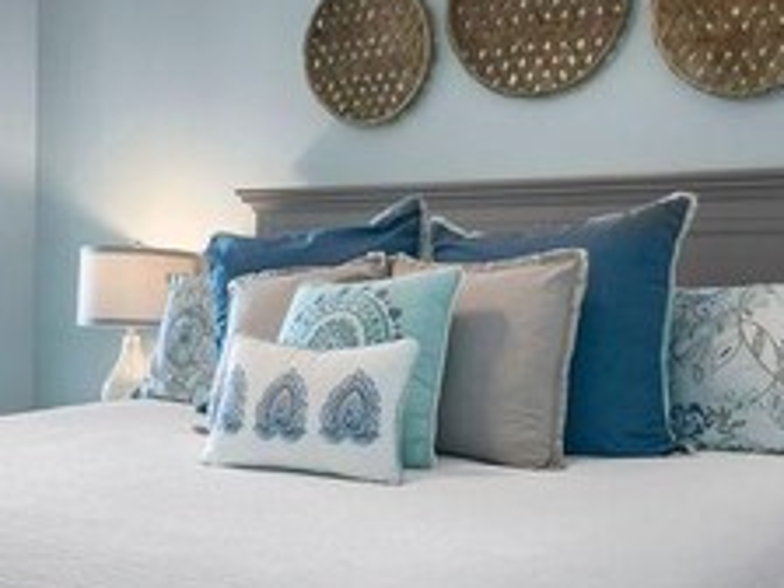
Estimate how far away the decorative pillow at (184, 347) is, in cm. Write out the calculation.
Edges: (204, 272), (172, 402)
Physical size ≈ 36.1 cm
Size in the image = √((204 − 172)² + (402 − 272)²) = 134 px
Focal length ≈ 1300 px
Depth = focal length × physical size / size in the image = 1300 × 36.1 / 134 = 350.2 cm
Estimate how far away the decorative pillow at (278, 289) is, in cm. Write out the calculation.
Edges: (228, 304), (387, 275)
Physical size ≈ 36.7 cm
Size in the image = √((387 − 228)² + (304 − 275)²) = 162 px
Depth = focal length × physical size / size in the image = 1300 × 36.7 / 162 = 294.5 cm
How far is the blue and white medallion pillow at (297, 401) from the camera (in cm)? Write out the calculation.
Edges: (212, 410), (402, 409)
Physical size ≈ 34.7 cm
Size in the image = √((402 − 212)² + (410 − 409)²) = 190 px
Depth = focal length × physical size / size in the image = 1300 × 34.7 / 190 = 237.4 cm
